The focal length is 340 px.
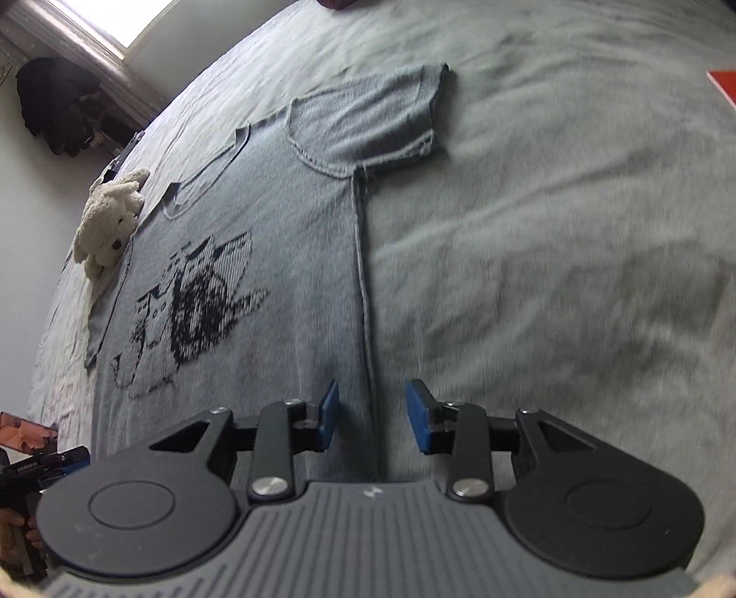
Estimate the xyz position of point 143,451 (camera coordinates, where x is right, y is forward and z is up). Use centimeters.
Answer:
(-5.2, 6.0, -3.4)

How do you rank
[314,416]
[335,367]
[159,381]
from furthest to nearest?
[159,381], [335,367], [314,416]

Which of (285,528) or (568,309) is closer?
(285,528)

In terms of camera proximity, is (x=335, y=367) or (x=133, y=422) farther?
(x=133, y=422)

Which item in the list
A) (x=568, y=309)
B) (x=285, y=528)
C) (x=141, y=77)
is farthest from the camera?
(x=141, y=77)

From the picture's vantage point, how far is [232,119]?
0.453m

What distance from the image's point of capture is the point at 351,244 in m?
0.207

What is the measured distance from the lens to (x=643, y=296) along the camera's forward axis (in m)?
0.111

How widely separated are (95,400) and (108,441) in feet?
0.307

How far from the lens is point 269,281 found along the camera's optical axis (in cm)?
23.2

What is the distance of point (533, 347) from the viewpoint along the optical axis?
13.2cm

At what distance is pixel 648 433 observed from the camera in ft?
0.304

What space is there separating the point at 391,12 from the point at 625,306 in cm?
51.7

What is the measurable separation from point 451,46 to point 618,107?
0.186 m

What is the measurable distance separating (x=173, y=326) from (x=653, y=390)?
1.134 feet

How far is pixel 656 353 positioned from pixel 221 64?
4.239 ft

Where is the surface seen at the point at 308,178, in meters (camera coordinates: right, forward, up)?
(-0.051, 0.265, 0.104)

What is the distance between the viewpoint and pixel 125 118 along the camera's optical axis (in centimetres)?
169.0

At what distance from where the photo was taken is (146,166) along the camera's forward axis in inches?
27.62

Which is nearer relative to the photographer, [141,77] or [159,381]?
[159,381]

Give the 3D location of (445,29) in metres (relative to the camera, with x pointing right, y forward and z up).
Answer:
(0.082, 0.278, 0.303)

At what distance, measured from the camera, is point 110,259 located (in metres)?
0.481

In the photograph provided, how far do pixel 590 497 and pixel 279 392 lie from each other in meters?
0.171
